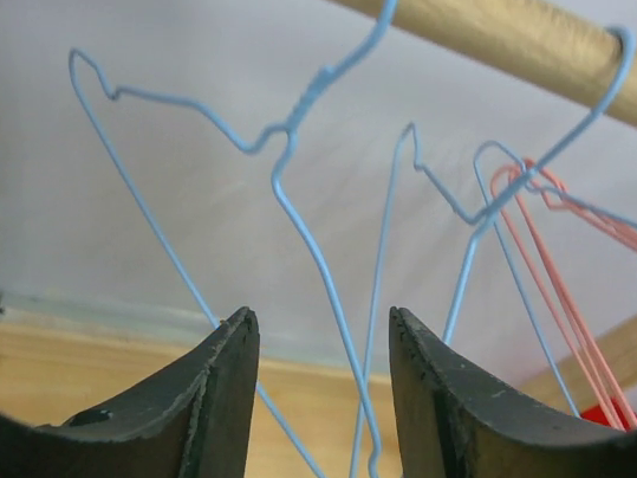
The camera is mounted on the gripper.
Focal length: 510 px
Q1. Range to the spot at <551, 228>?
A1. About 62.9 centimetres.

Q2. Of the two, the spot at <155, 50> and the spot at <71, 191>, which one is farther back?
A2. The spot at <71, 191>.

Q3. When you look at this photo, can you tell me which of the two, the spot at <252, 336> or the spot at <401, 166>, is positioned farther away from the camera that took it?
A3. The spot at <401, 166>.

